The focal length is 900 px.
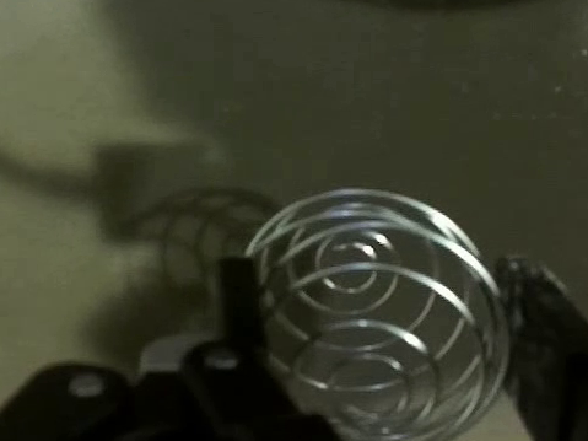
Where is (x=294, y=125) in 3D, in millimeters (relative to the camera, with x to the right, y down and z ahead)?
(0, -24, 228)

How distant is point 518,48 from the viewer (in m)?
0.22

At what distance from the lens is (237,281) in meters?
0.15

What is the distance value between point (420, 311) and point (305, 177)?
46mm

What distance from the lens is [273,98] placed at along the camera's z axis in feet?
0.74

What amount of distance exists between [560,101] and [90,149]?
118 mm

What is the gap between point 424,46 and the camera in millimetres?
217

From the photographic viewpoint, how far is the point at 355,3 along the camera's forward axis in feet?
0.69

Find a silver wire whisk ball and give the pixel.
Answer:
(375,339)

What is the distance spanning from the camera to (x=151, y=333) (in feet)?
0.87

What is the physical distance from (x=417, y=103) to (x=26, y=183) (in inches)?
4.12

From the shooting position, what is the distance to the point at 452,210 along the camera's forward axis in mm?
242

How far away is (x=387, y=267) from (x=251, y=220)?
0.05 meters

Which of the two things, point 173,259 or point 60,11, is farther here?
point 173,259

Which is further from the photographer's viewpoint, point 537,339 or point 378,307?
point 378,307

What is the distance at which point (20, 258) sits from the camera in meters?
0.25

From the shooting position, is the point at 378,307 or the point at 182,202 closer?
the point at 378,307

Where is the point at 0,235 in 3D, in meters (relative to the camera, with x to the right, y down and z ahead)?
(-0.082, 0.004, 0.246)
